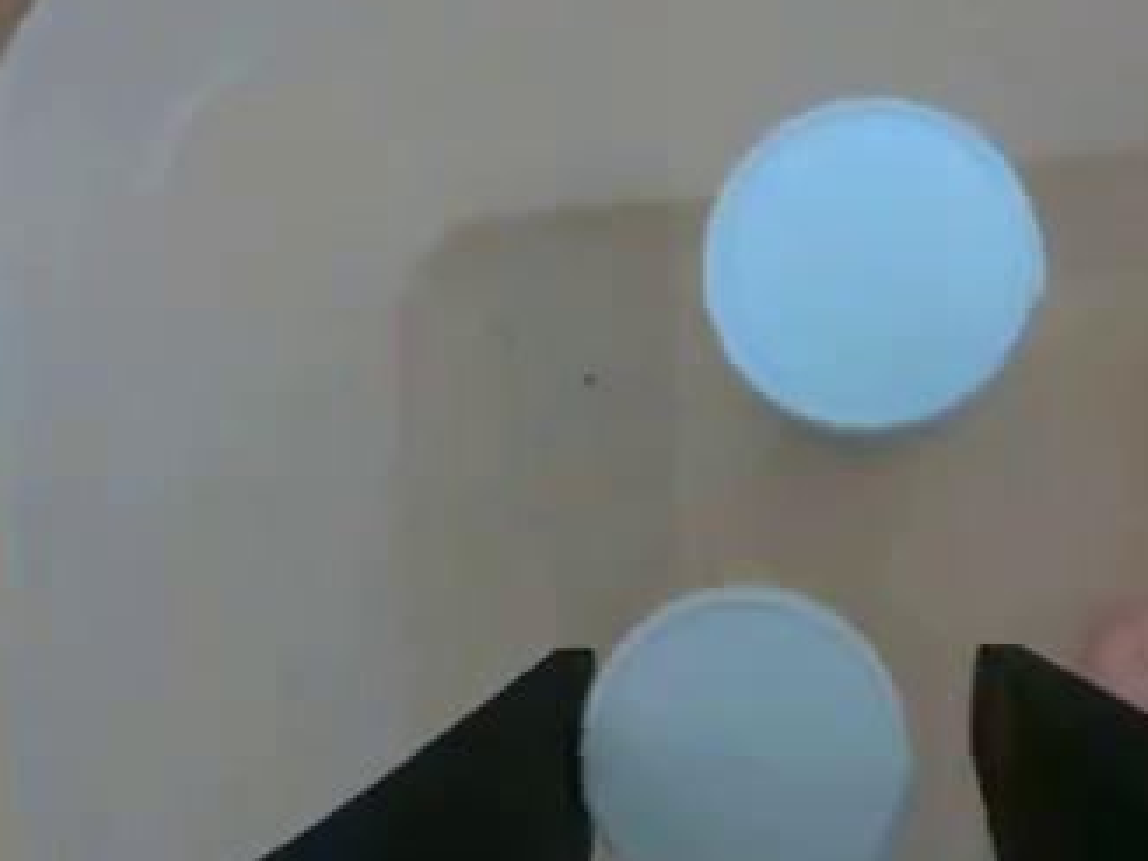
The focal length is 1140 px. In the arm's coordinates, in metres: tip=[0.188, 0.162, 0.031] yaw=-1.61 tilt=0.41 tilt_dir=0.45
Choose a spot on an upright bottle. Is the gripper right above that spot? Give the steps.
Upright bottle: at (743, 750)
Spot straight below the gripper: (783, 691)
Gap right in the picture ≈ -0.001 m
Gap up in the picture ≈ -0.002 m
Picture right, in the arm's axes = (cos(yaw), sin(yaw)) = (cos(-1.61), sin(-1.61)) = (-0.039, -0.999)
Picture up, in the arm's axes = (-sin(yaw), cos(yaw)) = (0.999, -0.039)
Move = gap right · picture right + gap up · picture up = -0.001 · (-0.039, -0.999) + (-0.002) · (0.999, -0.039) = (-0.002, 0.001) m
Target = tip + move = (0.188, 0.162) + (-0.002, 0.001) = (0.186, 0.163) m
Length of the move = √((-0.002)² + 0.001²) = 0.002 m
Lined up (within 0.02 m)? 0.002 < 0.02, so yes
